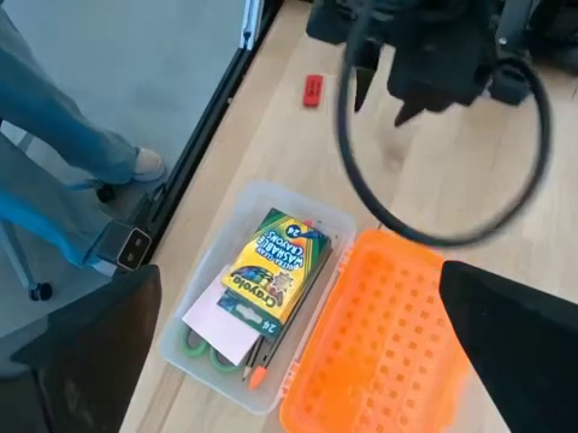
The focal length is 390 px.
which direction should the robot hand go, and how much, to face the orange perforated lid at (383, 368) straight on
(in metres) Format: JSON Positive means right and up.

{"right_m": 0.104, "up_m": -0.226}

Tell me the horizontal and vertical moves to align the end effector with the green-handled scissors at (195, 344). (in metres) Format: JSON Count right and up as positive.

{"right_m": -0.088, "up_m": -0.215}

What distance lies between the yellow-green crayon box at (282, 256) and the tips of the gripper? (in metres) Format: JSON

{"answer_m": 0.290}

